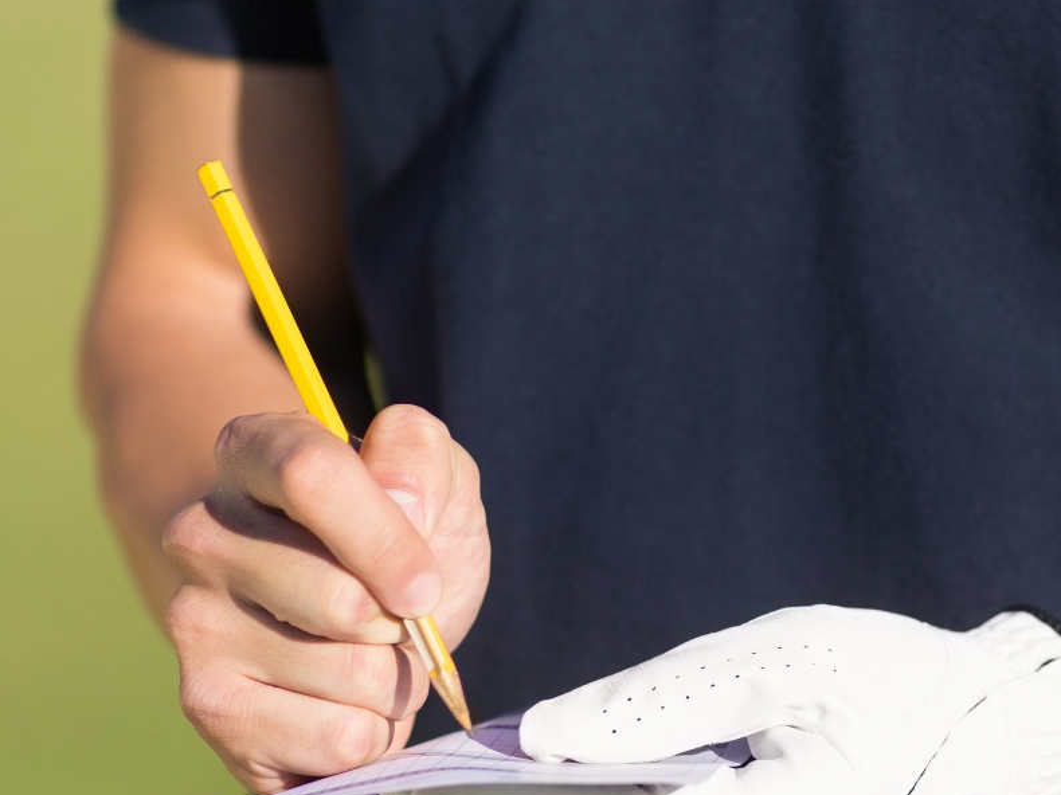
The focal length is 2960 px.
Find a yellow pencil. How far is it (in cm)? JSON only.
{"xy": [320, 400], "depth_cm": 83.1}
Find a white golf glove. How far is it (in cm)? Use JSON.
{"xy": [814, 783], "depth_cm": 77.3}
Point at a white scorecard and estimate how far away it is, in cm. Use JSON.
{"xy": [486, 770], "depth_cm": 74.3}
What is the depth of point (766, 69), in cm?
89.5
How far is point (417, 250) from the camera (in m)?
0.96
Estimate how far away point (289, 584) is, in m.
0.77
